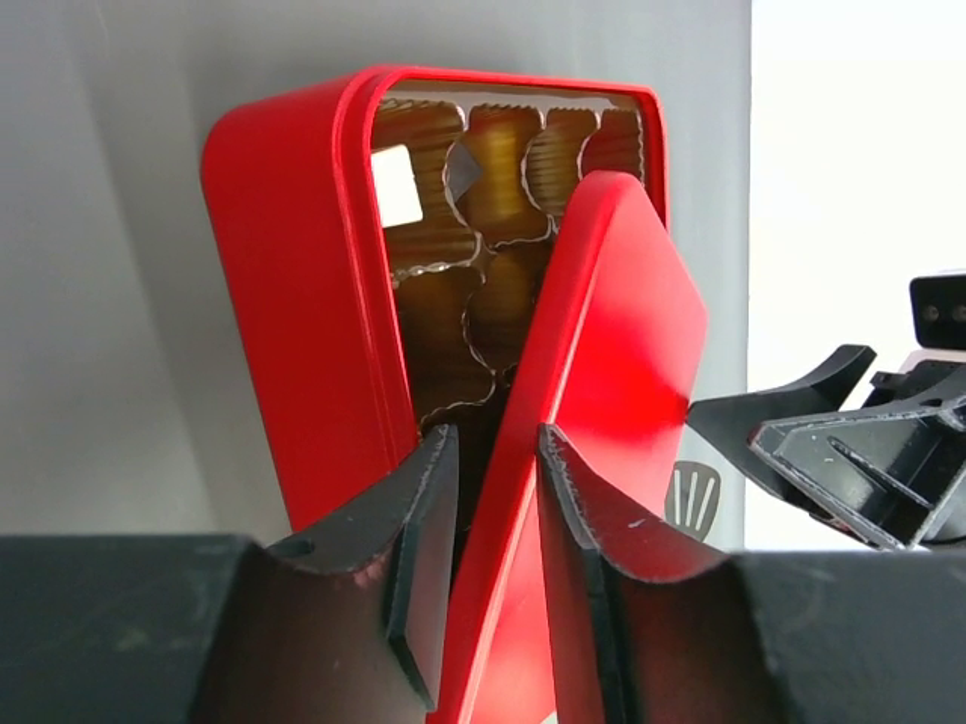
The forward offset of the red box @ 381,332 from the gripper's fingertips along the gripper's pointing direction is 10 mm.
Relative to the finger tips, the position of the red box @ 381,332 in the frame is higher.
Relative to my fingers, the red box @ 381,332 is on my left.
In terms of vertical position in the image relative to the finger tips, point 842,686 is further down.
